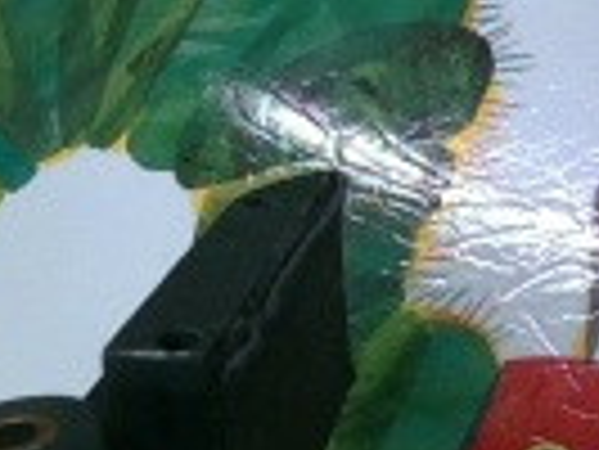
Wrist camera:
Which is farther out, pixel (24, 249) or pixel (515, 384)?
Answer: Pixel (24, 249).
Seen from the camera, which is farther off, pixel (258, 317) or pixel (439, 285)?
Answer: Pixel (439, 285).
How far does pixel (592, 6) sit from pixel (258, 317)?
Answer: 6.9 cm.
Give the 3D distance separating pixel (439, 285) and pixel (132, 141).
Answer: 5.2 cm.
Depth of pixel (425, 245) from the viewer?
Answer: 11.4 cm.
